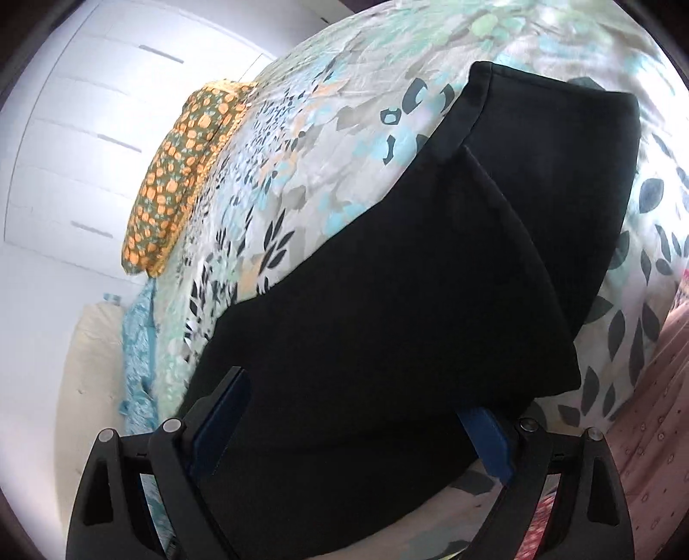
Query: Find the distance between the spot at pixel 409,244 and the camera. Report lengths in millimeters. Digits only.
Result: 150
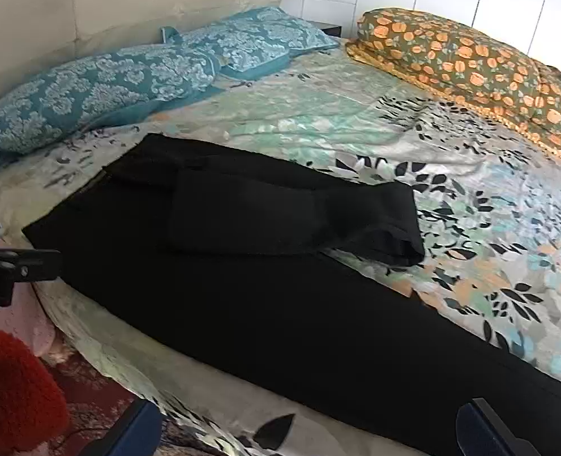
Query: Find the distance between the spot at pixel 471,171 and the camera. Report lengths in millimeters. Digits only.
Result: 672
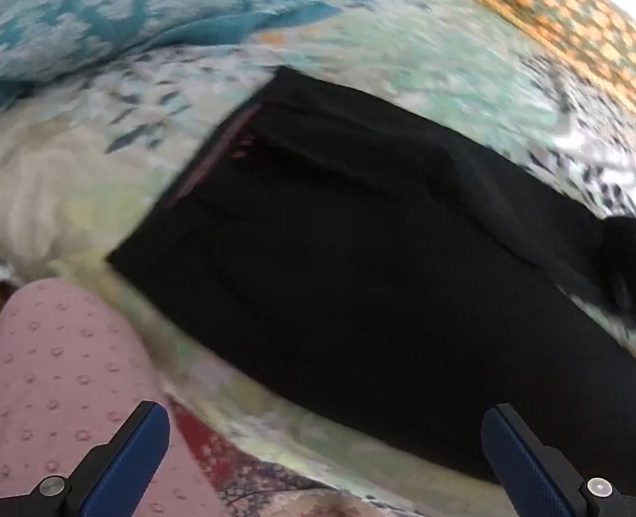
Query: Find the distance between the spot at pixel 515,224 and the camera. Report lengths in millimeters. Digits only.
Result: 333
